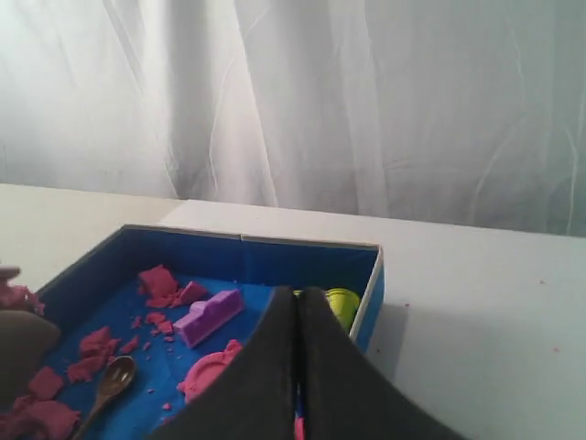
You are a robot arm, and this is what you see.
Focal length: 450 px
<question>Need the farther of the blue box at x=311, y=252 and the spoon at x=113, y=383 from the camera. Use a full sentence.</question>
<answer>Of the pair the blue box at x=311, y=252 and the spoon at x=113, y=383, the one farther out is the blue box.</answer>
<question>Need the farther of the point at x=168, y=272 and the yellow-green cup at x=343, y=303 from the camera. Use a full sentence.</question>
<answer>Of the pair the point at x=168, y=272 and the yellow-green cup at x=343, y=303, the one farther out is the point at x=168, y=272.</answer>
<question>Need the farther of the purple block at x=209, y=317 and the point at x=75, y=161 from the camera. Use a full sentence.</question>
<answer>Of the pair the purple block at x=209, y=317 and the point at x=75, y=161, the one farther out is the point at x=75, y=161.</answer>
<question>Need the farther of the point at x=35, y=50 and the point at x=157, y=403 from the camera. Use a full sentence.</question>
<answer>Of the pair the point at x=35, y=50 and the point at x=157, y=403, the one farther out is the point at x=35, y=50.</answer>
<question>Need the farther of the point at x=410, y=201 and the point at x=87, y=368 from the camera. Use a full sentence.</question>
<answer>Of the pair the point at x=410, y=201 and the point at x=87, y=368, the one farther out is the point at x=410, y=201.</answer>
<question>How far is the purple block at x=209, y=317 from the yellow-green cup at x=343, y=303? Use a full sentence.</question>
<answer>Measured in 3D, the distance from the purple block at x=209, y=317 to the yellow-green cup at x=343, y=303 is 0.174 m.</answer>
